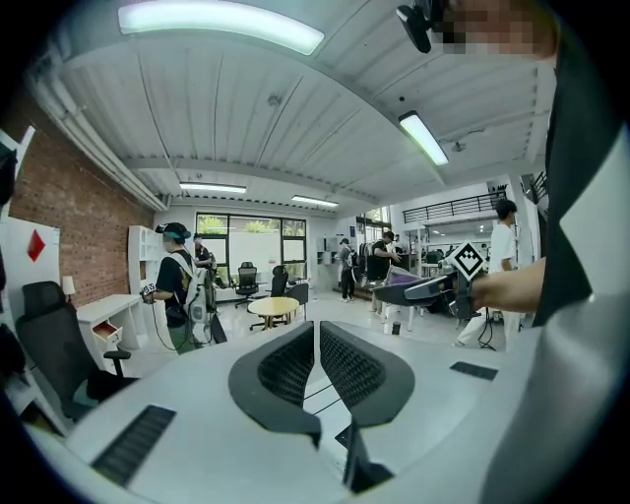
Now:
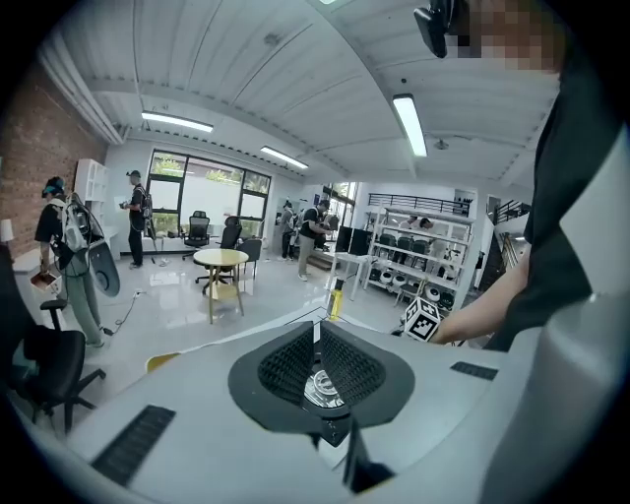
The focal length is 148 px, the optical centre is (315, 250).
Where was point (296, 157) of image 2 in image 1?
[325, 197]
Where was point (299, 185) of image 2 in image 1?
[333, 221]
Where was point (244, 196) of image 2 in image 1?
[284, 242]
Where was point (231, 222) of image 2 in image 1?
[278, 271]
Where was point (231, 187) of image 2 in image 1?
[272, 236]
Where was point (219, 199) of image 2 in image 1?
[262, 249]
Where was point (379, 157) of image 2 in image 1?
[403, 177]
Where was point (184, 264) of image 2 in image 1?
[237, 312]
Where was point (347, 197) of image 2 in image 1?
[382, 221]
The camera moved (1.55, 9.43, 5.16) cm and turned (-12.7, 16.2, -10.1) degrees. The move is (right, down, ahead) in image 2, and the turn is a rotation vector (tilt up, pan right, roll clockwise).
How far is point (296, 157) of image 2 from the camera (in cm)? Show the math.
In image 1: (325, 197)
Lens distortion: too large to triangulate
Depth by eye ~ 366.0 cm
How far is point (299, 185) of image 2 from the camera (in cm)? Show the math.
In image 1: (333, 221)
Lens distortion: small
With the camera's turn undone = (333, 221) rotated by (12.7, -16.2, 10.1) degrees = (299, 185)
Disparity in x = 299 - 299 = 0 px, too small to triangulate
Depth by eye ~ 544.4 cm
